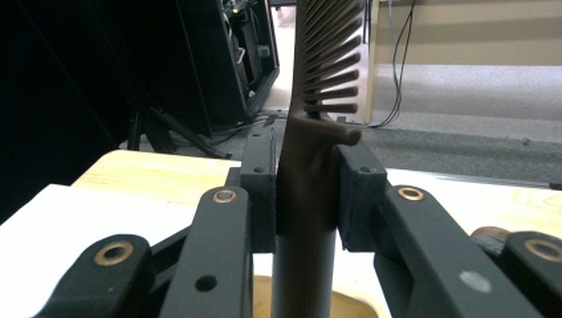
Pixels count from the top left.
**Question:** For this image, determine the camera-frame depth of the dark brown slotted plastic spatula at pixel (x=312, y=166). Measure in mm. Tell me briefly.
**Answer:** About 85 millimetres from the camera.

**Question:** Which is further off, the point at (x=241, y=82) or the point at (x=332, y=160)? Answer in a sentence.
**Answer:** The point at (x=241, y=82) is the more distant one.

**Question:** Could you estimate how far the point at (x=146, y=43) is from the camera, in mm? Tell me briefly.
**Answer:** Around 1114 millimetres.

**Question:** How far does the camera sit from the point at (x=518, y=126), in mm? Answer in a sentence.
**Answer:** The camera is 1352 millimetres from the point at (x=518, y=126).

